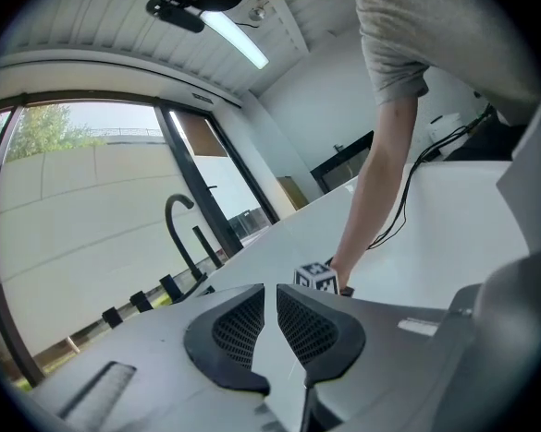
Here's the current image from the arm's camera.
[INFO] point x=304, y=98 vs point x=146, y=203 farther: Point x=304, y=98
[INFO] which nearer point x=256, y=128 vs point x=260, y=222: Point x=260, y=222
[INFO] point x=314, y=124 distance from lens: 1.90 m
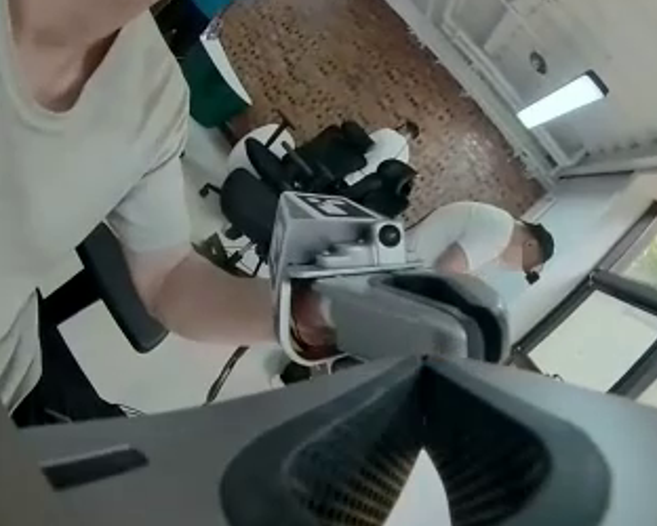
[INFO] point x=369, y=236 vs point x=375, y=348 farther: Point x=369, y=236
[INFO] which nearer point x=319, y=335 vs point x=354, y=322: Point x=354, y=322
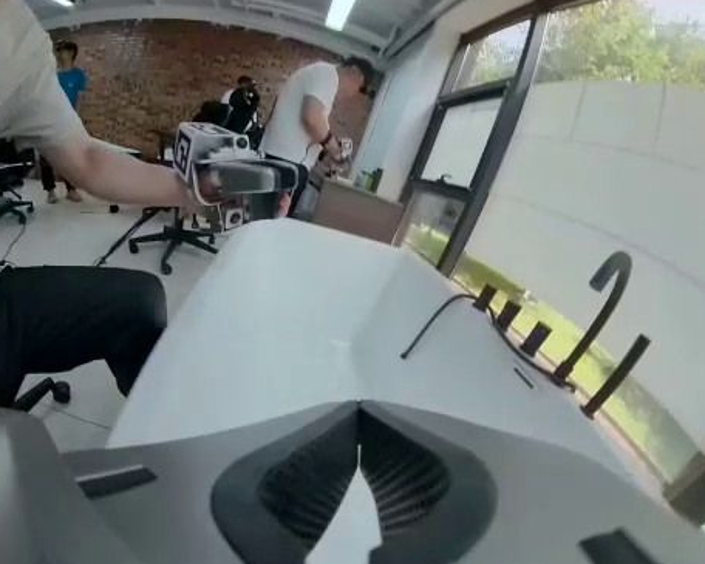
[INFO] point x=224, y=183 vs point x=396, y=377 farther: Point x=396, y=377
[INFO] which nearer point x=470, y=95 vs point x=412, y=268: Point x=412, y=268
